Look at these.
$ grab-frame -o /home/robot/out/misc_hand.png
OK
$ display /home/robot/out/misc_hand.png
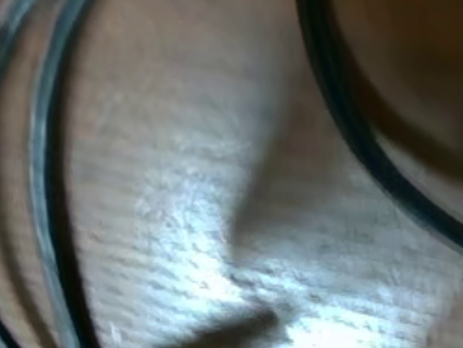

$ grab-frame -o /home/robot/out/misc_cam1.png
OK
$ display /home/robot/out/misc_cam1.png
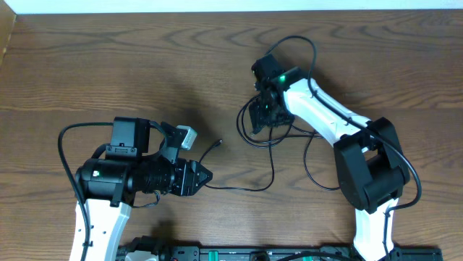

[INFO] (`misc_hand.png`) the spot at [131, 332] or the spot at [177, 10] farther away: The spot at [131, 332].
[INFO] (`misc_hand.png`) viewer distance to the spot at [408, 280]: 114 millimetres.
